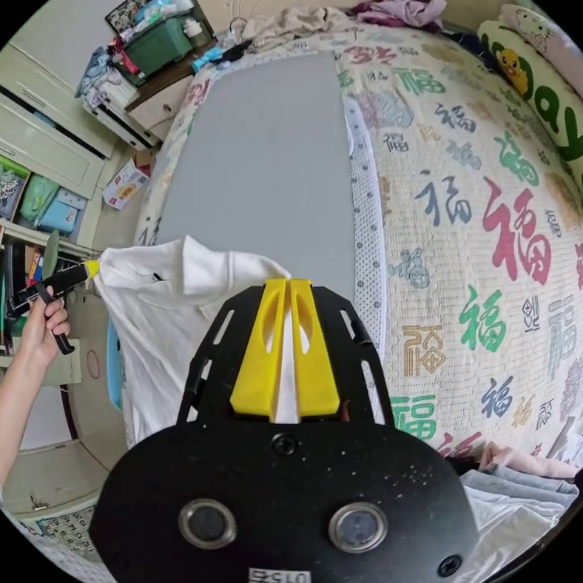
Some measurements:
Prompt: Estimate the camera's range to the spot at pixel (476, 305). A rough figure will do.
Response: 28 cm

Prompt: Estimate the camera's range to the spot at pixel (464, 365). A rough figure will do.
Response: 28 cm

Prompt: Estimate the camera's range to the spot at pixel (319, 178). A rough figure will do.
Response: 38 cm

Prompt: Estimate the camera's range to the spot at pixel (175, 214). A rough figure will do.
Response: 47 cm

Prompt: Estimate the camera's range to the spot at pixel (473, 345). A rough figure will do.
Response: 28 cm

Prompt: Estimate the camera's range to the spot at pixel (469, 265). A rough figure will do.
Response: 30 cm

